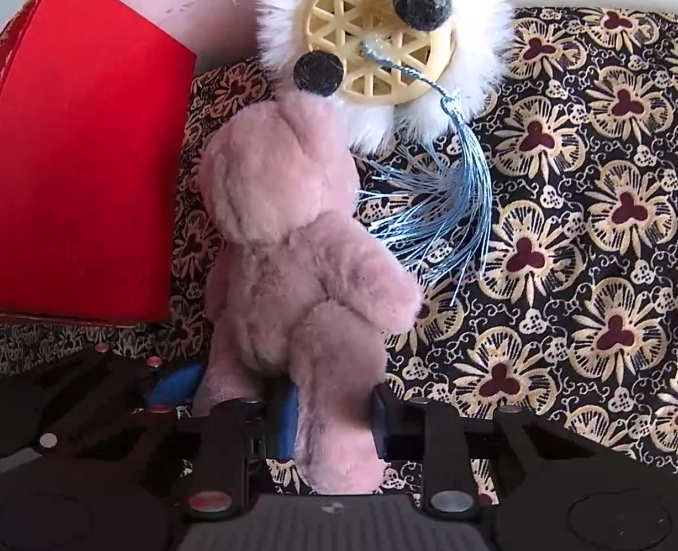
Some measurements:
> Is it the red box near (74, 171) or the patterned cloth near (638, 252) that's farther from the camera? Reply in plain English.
Looking at the red box near (74, 171) and the patterned cloth near (638, 252), the one further back is the red box.
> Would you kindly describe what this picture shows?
A black gripper is around the leg of a plush toy lying face down or turned away on a floral patterned cloth, with a fluffy item, a tassel and a flat-sided object nearby.
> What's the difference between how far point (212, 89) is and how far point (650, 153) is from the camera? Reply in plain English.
Along the optical axis, point (212, 89) lies beyond point (650, 153) by 10.6 centimetres.
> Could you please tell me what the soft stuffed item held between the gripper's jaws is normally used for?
It is normally used as a toy for playing or cuddling.
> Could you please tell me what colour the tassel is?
The tassel is light blue.
